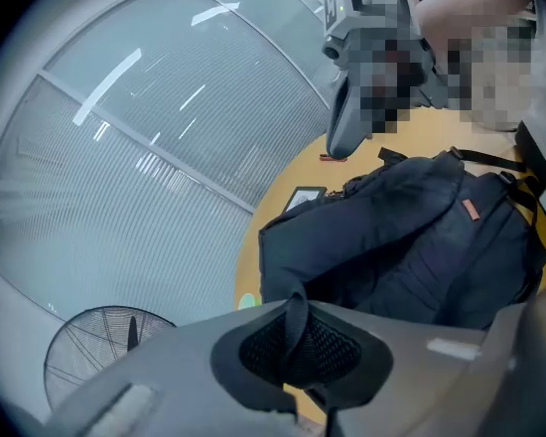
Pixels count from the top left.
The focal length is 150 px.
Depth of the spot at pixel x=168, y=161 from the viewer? 24.3 in
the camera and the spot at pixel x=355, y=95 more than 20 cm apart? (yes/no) no
